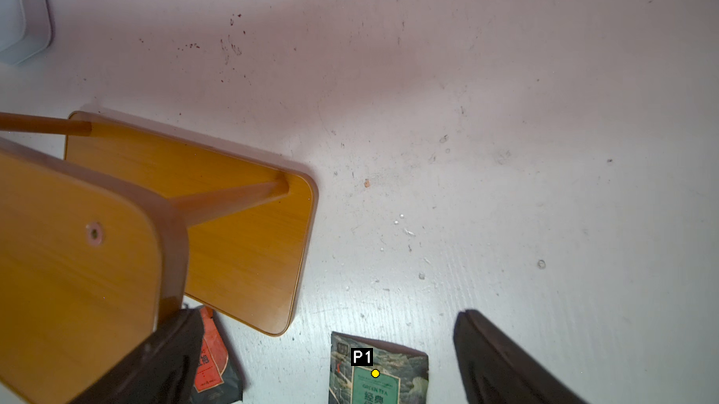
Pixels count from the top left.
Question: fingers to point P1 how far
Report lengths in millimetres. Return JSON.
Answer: {"answer_mm": 160}

